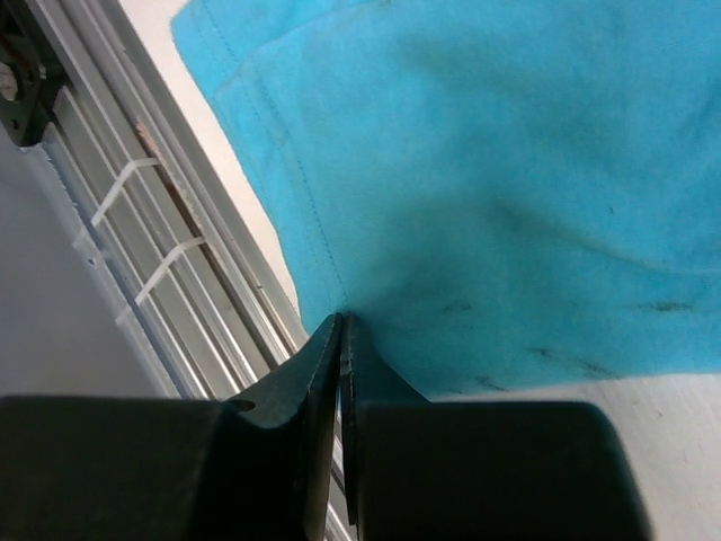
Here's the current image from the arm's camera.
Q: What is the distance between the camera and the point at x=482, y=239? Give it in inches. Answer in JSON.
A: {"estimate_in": 4.9}
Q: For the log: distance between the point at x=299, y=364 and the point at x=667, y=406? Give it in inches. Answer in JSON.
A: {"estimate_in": 3.8}
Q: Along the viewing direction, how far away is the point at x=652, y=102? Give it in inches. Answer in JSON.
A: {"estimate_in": 3.8}
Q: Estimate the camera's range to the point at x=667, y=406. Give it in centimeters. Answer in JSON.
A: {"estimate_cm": 11.5}
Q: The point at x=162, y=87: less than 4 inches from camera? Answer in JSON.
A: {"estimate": false}
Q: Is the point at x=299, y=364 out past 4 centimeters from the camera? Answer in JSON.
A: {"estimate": true}
